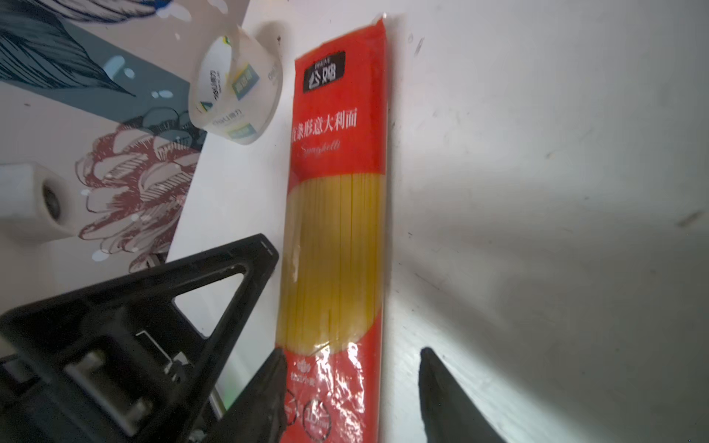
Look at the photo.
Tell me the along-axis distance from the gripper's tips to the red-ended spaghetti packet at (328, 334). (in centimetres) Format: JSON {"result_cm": 4.7}
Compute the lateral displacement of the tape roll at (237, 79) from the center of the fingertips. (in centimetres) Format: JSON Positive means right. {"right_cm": -10.5}
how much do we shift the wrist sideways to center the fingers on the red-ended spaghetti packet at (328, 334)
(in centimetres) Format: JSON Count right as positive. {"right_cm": -1.4}
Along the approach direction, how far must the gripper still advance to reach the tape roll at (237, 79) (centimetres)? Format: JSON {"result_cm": 20.1}
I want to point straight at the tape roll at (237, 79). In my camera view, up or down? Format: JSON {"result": "up"}
